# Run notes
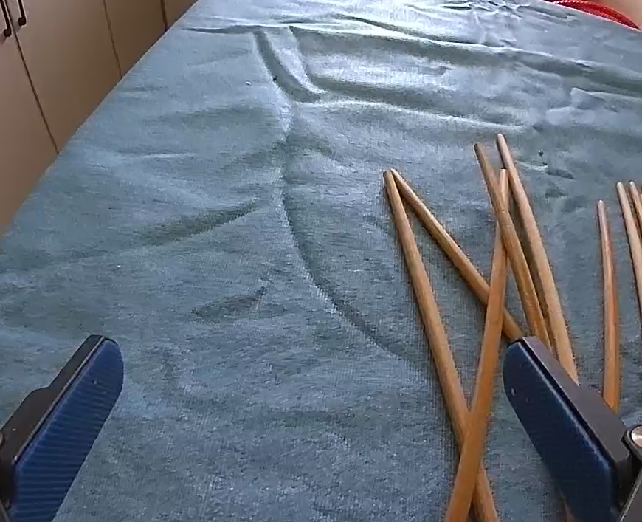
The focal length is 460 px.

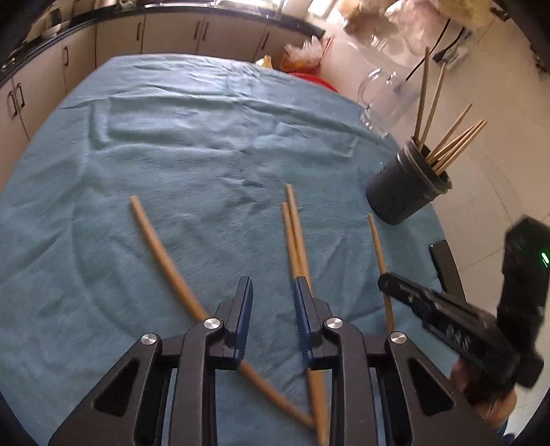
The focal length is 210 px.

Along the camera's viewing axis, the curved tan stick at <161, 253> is 13.5 cm out.
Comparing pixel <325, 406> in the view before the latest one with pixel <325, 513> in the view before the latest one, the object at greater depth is pixel <325, 406> in the view before the latest one.
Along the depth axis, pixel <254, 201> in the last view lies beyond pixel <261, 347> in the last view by 5.8 cm.
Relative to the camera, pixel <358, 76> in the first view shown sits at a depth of 30.9 cm.
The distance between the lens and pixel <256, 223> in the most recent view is 18.2 cm.
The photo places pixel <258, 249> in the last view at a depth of 17.2 cm.
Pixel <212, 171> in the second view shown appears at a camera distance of 19.1 cm.
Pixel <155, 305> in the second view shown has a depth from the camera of 12.1 cm.
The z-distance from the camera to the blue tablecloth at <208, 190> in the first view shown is 23.5 cm.
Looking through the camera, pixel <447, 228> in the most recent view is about 40.9 cm away.
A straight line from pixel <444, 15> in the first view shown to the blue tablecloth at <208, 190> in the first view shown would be 32.1 cm long.
